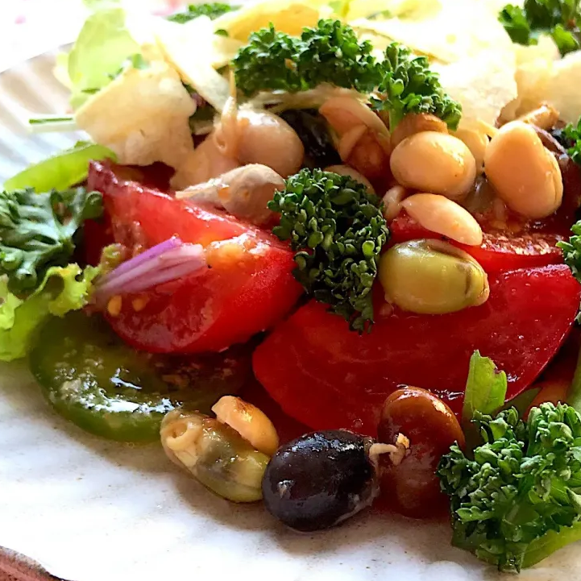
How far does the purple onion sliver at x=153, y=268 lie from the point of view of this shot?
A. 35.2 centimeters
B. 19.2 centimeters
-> B.
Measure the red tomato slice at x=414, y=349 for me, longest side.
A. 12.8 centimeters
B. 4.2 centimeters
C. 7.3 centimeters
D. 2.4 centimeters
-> B.
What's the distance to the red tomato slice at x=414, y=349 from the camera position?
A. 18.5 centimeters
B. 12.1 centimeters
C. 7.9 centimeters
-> A.
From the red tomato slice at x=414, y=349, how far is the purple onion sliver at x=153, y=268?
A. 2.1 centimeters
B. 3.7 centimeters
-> B.
